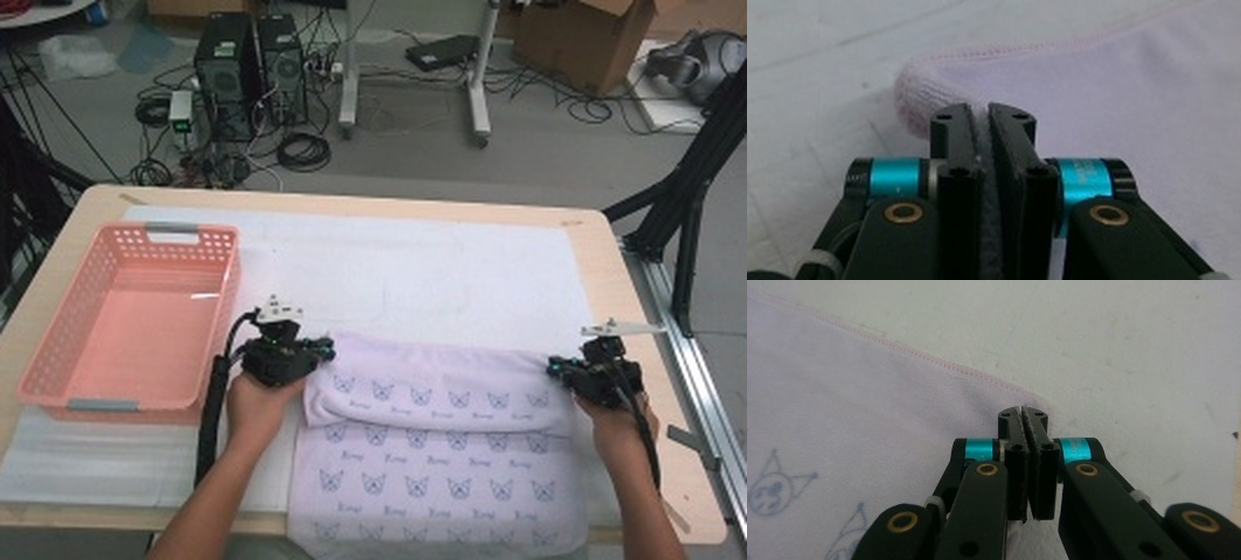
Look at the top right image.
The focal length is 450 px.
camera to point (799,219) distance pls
around 11.2 cm

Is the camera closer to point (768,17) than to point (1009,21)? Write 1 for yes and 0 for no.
1

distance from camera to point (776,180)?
around 11.5 cm

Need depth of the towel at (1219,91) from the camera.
around 20.7 cm

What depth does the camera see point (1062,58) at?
around 18.2 cm

